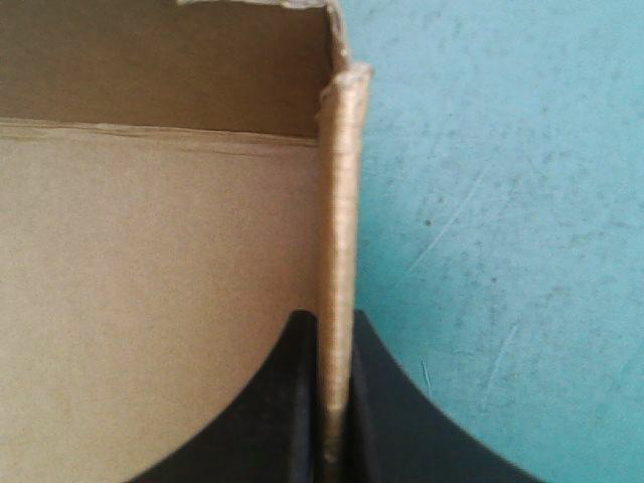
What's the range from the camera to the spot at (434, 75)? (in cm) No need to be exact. About 17 centimetres.
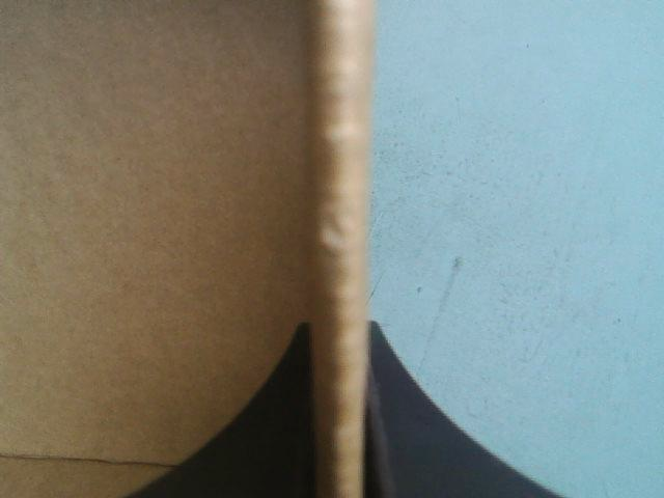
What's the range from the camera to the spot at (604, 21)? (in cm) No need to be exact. About 48 centimetres.
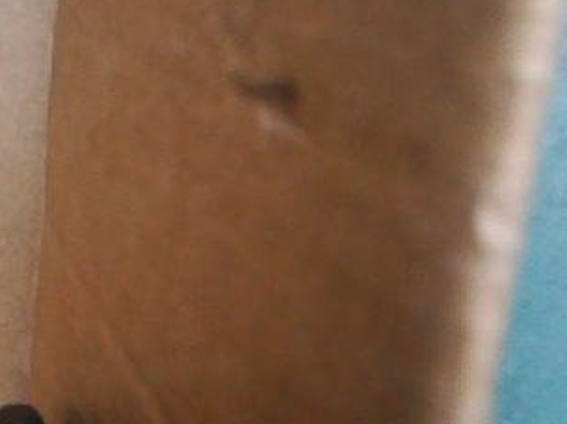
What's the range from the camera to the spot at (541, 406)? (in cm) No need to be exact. About 16 centimetres.
